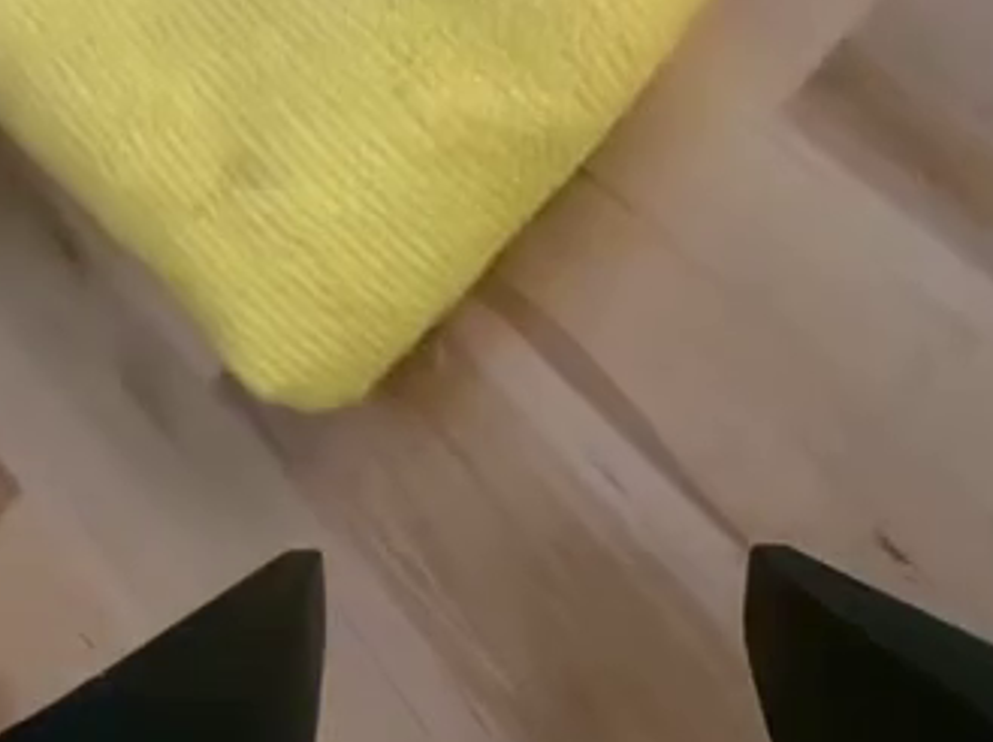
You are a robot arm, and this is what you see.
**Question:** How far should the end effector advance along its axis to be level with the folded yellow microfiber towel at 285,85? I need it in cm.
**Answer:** 4.6cm from the fingertips.

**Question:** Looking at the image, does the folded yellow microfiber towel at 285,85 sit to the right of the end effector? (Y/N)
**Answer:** N

